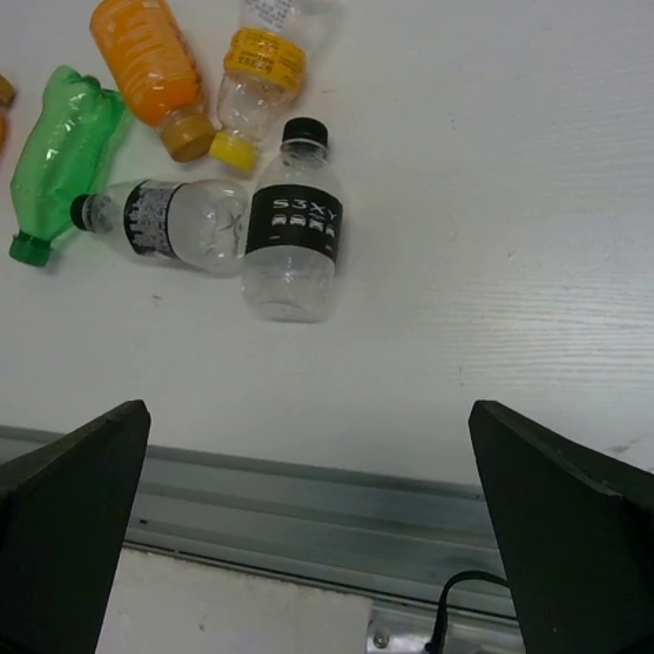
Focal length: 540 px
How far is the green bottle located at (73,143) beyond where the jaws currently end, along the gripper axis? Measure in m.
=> The forward distance from the fingertips along the tool axis to the green bottle located at (73,143) is 0.318 meters.
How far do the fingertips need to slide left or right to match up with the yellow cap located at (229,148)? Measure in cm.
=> The sideways correction needed to align the end effector with the yellow cap located at (229,148) is 5.6 centimeters left.
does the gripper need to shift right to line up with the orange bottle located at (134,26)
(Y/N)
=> N
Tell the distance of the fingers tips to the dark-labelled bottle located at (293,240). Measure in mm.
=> The gap from the gripper tips to the dark-labelled bottle located at (293,240) is around 199 millimeters.
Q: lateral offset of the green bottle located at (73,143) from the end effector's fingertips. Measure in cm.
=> The side-to-side move that centers the gripper on the green bottle located at (73,143) is 18.8 centimeters left.
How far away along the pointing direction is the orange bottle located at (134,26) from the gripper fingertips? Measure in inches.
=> The remaining forward travel before the fingers are even with the orange bottle located at (134,26) is 13.4 inches.
